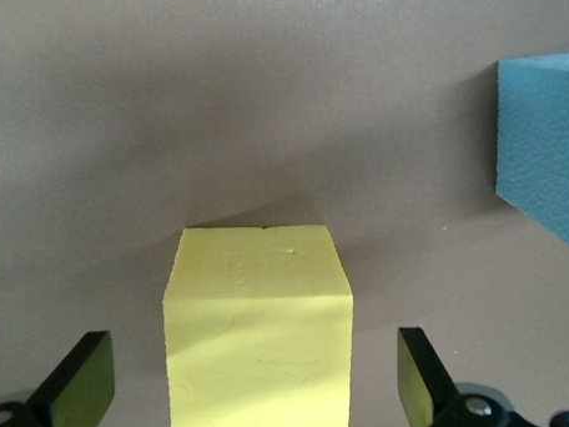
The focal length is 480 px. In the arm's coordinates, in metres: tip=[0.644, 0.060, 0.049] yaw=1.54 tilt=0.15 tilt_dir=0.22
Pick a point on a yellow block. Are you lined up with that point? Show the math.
Yellow block: pixel (257, 304)
Spot straight below the gripper: (255, 337)
Error right in the image ≈ 0.002 m
Error up in the image ≈ 0.016 m
Image right, in the arm's axes = (cos(yaw), sin(yaw)) = (cos(1.54), sin(1.54)) = (0.031, 1.000)
Image up, in the arm's axes = (-sin(yaw), cos(yaw)) = (-1.000, 0.031)
Move = error right × image right + error up × image up = 0.002 × (0.031, 1.000) + 0.016 × (-1.000, 0.031) = (-0.016, 0.002) m
Target = tip + move = (0.644, 0.060) + (-0.016, 0.002) = (0.628, 0.062) m
Length of the move = √((-0.016)² + 0.002²) = 0.016 m
Lined up (within 0.02 m)? 0.016 < 0.02, so yes
